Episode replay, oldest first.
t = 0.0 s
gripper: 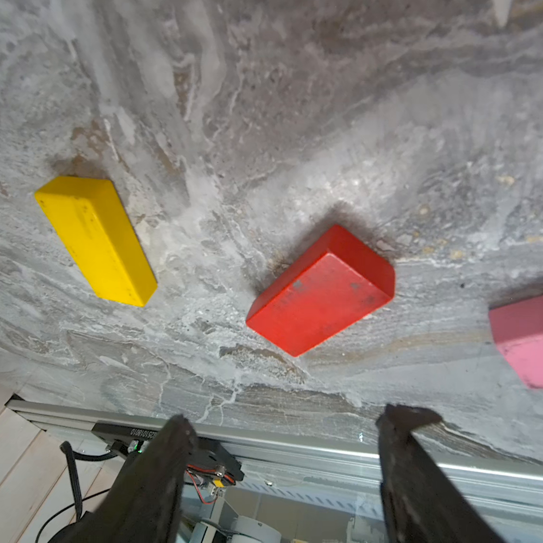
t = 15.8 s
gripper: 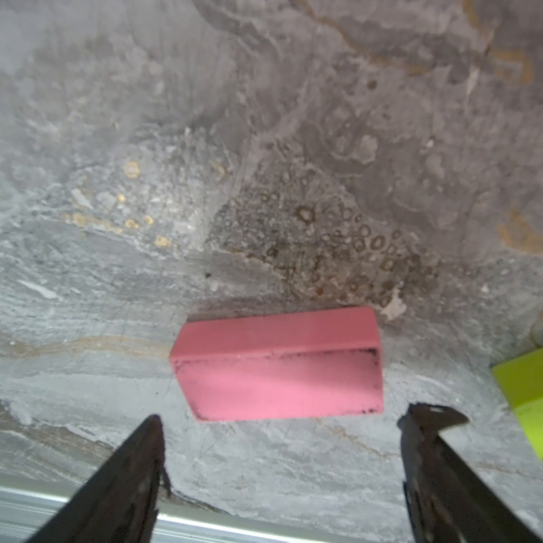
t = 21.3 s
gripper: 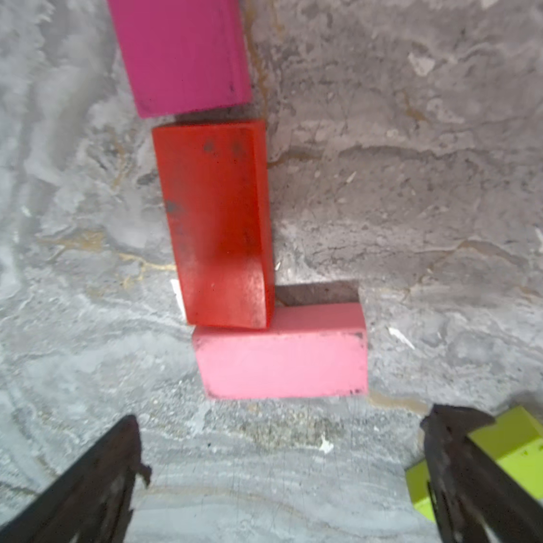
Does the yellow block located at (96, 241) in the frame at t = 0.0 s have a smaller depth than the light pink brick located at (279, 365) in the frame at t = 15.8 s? No
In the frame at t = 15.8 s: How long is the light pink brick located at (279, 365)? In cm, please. 5.7 cm
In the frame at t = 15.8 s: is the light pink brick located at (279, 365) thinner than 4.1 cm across Yes
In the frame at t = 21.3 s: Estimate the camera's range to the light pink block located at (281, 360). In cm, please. 11.1 cm
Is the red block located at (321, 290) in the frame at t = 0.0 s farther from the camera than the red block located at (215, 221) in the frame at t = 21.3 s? Yes
